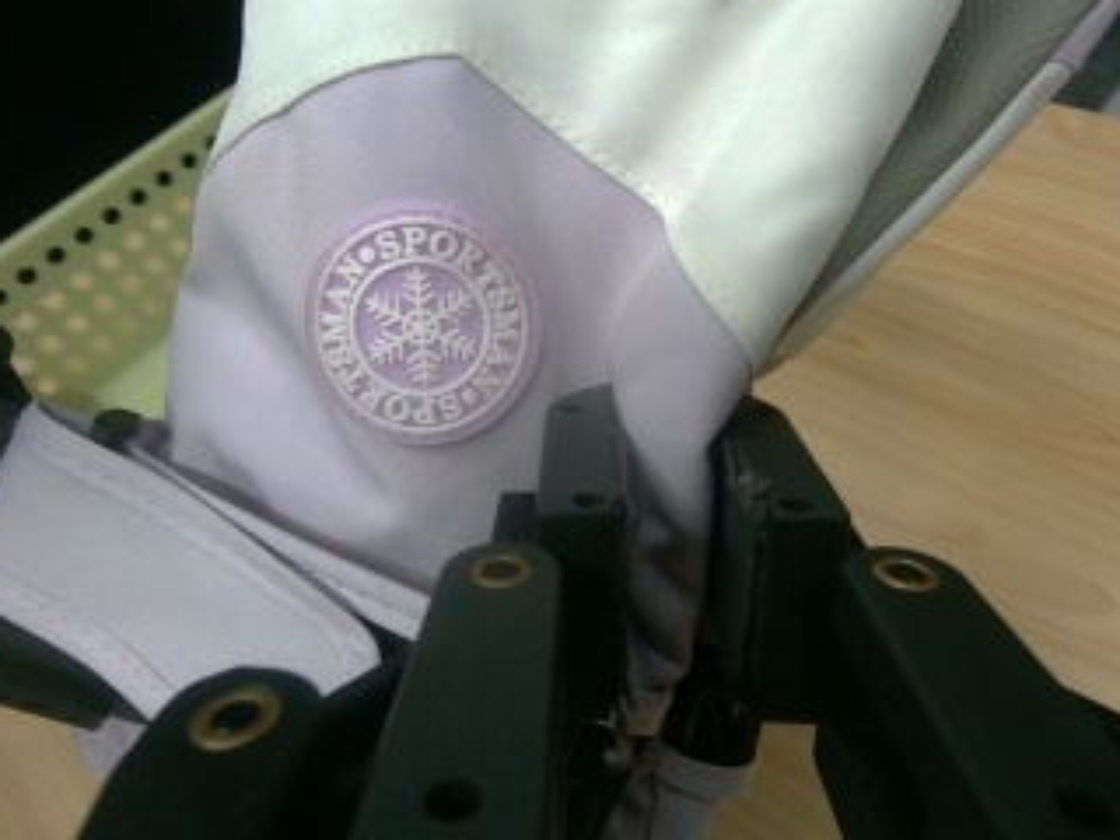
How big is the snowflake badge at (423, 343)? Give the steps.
Real size ≈ 2.9 cm
Endpoints: (423, 215), (423, 435)
Size in pixels = 435 - 215 = 220 px
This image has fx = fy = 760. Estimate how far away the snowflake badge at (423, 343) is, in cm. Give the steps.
Distance = focal length · real size / size in pixels = 760 · 2.9 / 220 = 10.0 cm
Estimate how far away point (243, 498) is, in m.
0.112
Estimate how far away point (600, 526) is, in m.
0.075
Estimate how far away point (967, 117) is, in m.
0.094
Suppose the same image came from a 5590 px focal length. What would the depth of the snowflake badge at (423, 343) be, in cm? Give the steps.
Distance = focal length · real size / size in pixels = 5590 · 2.9 / 220 = 73.7 cm
